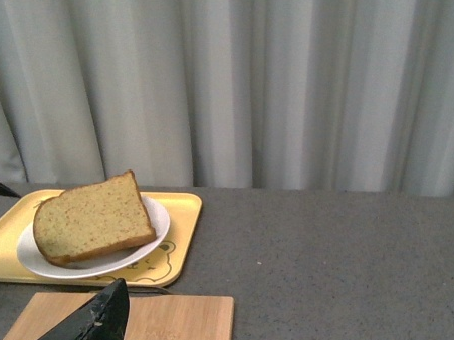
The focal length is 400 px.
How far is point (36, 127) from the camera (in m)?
0.683
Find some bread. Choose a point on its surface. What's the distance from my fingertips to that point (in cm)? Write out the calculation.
Where the fingertips would meet: at (283, 289), depth ≈ 10.0 cm
Bread: at (93, 220), depth ≈ 53.2 cm
Forward = object depth − fingertip depth = 53.2 − 10.0 = 43.2 cm
Right of the fingertips ≈ -21.8 cm
Down from the fingertips ≈ 0.5 cm
Distance = √(forward² + right² + down²) = √(43.2² + (-21.8)² + 0.5²) = 48.4 cm
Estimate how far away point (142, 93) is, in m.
0.638
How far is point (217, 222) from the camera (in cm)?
64.1
